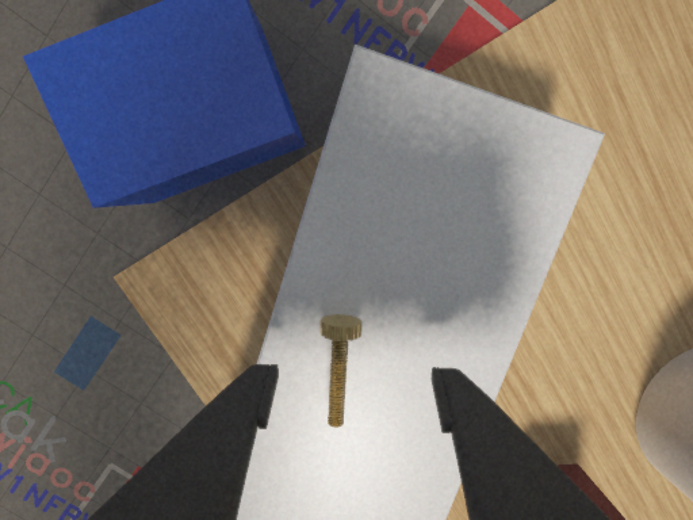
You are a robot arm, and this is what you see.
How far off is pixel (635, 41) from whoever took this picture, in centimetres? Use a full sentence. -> From the viewpoint of this photo, pixel (635, 41) is 14.6 centimetres away.
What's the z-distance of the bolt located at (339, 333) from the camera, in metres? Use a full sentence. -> The bolt located at (339, 333) has a depth from the camera of 0.114 metres.
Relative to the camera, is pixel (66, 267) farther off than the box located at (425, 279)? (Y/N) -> Y
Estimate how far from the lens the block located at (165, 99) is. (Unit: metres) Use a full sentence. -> The estimated depth of the block located at (165, 99) from the camera is 0.111 metres.
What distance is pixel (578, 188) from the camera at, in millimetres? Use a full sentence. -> The range from the camera to pixel (578, 188) is 120 millimetres.
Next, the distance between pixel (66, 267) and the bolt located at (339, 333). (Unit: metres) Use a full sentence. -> The straight-line distance between pixel (66, 267) and the bolt located at (339, 333) is 0.113 metres.
